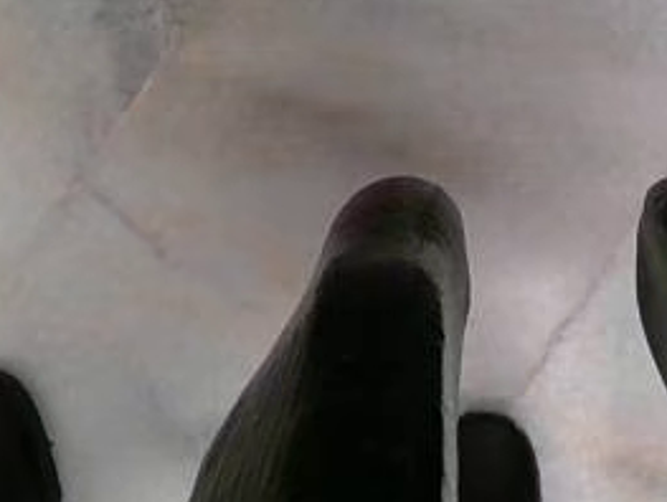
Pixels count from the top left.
the spot at (176, 6) depth estimate - 701 millimeters.
the spot at (64, 24) to the spot at (176, 6) straight line - 78 millimeters.
direct distance the spot at (617, 191)–the spot at (24, 257) - 394 millimeters.
measured depth of the spot at (24, 257) - 706 millimeters.
the spot at (594, 219) distance from viewpoint - 650 millimeters.
the spot at (64, 24) camera range - 712 millimeters.
